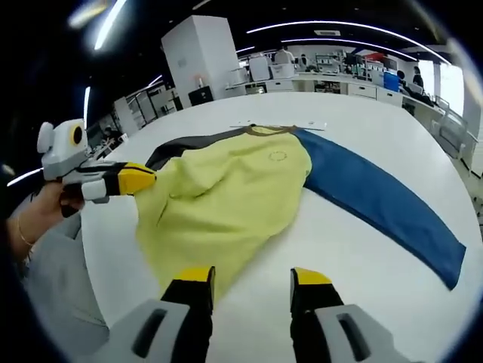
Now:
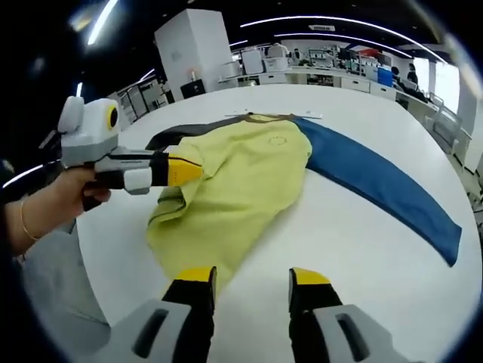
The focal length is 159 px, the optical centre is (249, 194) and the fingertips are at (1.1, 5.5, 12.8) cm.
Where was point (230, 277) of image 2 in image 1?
[225, 293]
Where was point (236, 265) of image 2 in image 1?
[227, 285]
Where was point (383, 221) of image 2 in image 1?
[381, 247]
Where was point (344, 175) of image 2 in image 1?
[343, 196]
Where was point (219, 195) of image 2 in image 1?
[215, 214]
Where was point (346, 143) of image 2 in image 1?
[348, 158]
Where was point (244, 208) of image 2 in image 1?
[238, 230]
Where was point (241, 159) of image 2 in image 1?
[239, 176]
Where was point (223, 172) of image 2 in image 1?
[219, 191]
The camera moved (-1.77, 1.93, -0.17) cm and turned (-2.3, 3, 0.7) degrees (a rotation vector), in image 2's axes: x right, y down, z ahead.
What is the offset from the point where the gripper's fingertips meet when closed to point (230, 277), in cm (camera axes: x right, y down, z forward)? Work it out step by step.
In image 1: (225, 293)
Lens distortion: too large to triangulate
Depth ≈ 13.7 cm
Right of the camera ≈ -1.8 cm
Down from the camera ≈ 8.0 cm
Offset = (right, down, depth) − fingertips = (-1.8, 8.0, 13.7) − (1.1, 5.5, 12.8) = (-2.9, 2.5, 0.9) cm
If I closed now, would that point be between the fingertips? no
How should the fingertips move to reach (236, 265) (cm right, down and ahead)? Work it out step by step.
In image 1: (227, 285)
Lens distortion: too large to triangulate
Depth ≈ 14.5 cm
Right of the camera ≈ -1.2 cm
Down from the camera ≈ 6.9 cm
Offset = (right, down, depth) − fingertips = (-1.2, 6.9, 14.5) − (1.1, 5.5, 12.8) = (-2.3, 1.4, 1.7) cm
If I closed now, would that point be between the fingertips? no
